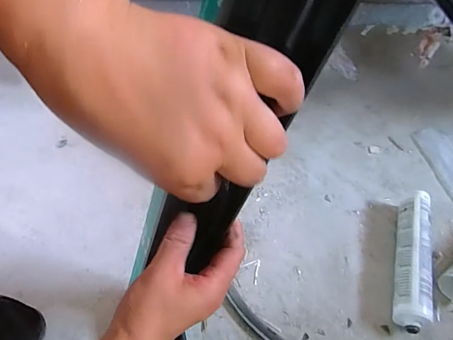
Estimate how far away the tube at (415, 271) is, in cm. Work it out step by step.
Opposite edges: (417, 190), (417, 332)
Real size ~ 21.6 cm
Size in the image = 332 - 190 = 142 px
Focal length ~ 380 px
Depth = focal length * real size / size in the image = 380 * 21.6 / 142 = 57.8 cm
